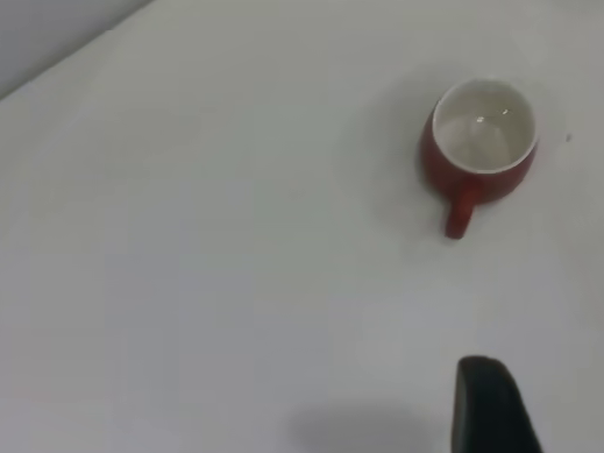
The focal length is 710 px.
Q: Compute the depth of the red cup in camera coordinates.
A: 60.6 cm
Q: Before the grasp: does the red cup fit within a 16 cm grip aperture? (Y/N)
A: Y
